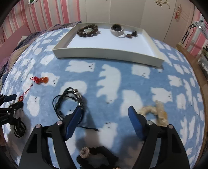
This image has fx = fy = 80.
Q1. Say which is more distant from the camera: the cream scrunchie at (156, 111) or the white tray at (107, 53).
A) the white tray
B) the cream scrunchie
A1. A

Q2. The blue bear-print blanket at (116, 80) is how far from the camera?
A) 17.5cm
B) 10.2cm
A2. A

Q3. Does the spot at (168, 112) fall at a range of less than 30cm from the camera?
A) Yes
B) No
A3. A

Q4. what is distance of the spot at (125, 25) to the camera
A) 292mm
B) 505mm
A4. A

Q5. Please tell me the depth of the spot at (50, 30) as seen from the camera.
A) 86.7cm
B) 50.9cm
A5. A

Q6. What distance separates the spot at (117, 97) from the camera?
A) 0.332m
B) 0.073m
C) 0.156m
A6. C

